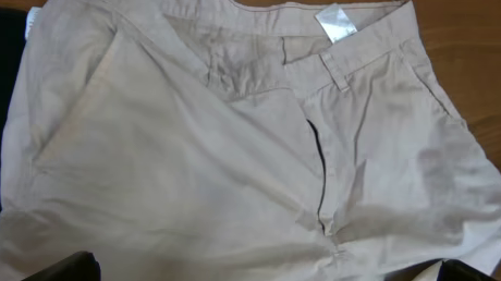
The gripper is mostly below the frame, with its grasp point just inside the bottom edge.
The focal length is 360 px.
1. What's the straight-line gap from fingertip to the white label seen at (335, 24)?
Approximately 39.0 cm
